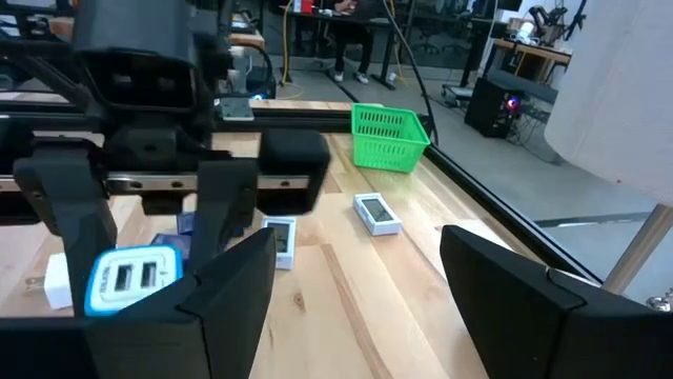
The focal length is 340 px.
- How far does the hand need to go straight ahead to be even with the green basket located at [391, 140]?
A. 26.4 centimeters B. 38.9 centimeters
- B.
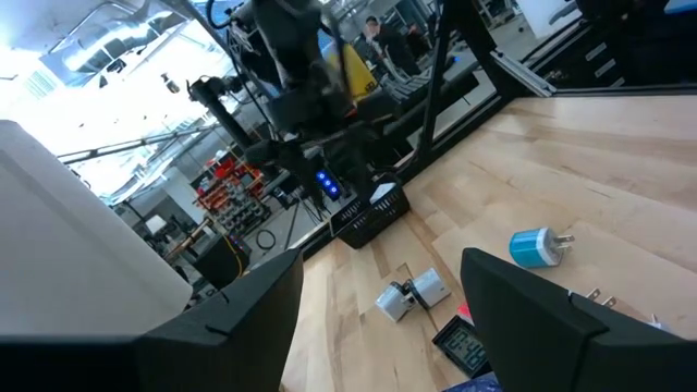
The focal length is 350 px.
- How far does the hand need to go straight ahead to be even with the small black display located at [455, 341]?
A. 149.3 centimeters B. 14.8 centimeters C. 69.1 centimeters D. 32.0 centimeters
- B.
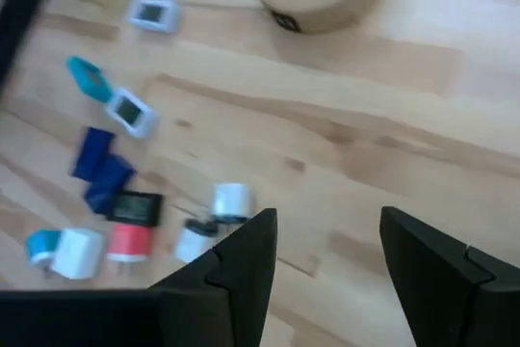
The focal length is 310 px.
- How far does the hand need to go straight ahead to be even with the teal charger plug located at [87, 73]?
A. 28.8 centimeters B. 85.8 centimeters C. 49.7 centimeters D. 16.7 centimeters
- A.
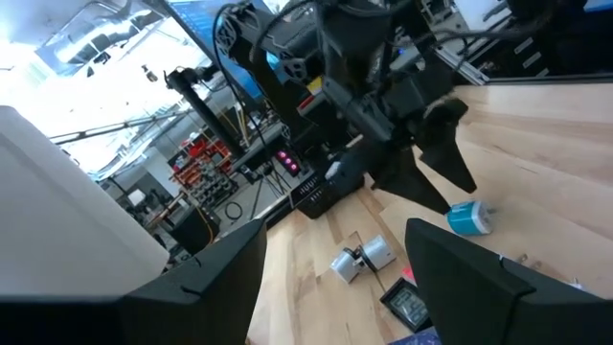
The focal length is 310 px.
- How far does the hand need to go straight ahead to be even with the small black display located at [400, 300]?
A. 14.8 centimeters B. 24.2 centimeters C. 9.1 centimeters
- A.
